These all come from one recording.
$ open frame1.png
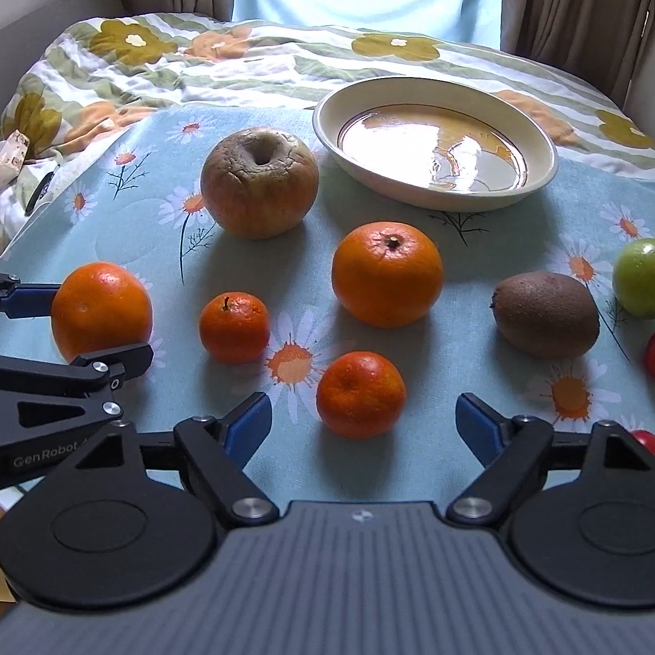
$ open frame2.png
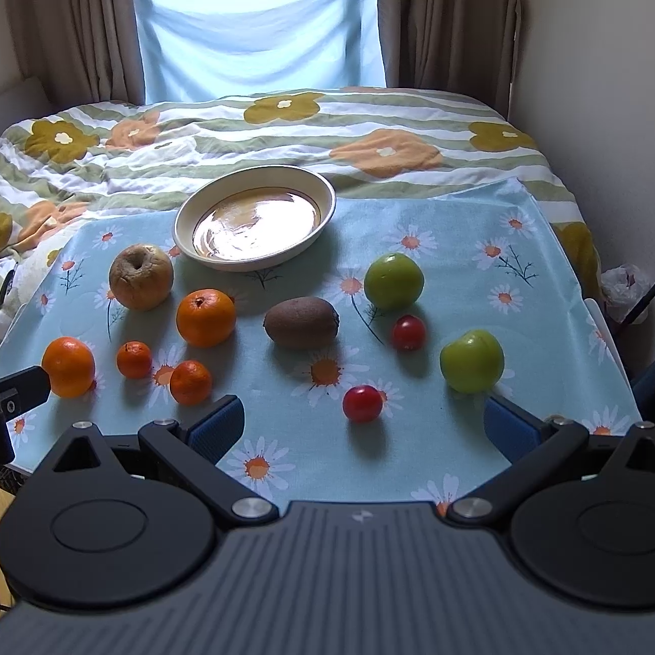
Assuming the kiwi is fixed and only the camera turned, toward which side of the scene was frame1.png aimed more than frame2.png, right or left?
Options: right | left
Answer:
left
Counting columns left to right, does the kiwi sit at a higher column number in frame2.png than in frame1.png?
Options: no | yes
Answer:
no
